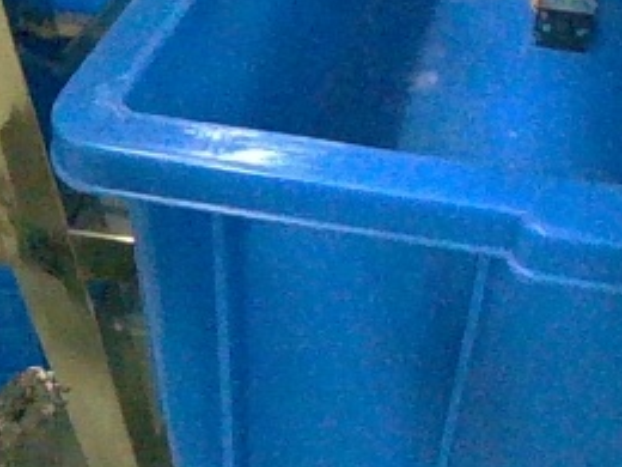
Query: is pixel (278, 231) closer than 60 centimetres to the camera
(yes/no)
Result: Yes
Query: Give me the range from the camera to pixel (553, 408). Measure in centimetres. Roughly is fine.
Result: 26
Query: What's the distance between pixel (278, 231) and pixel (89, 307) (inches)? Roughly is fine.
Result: 12
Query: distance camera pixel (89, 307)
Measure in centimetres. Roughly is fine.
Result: 51
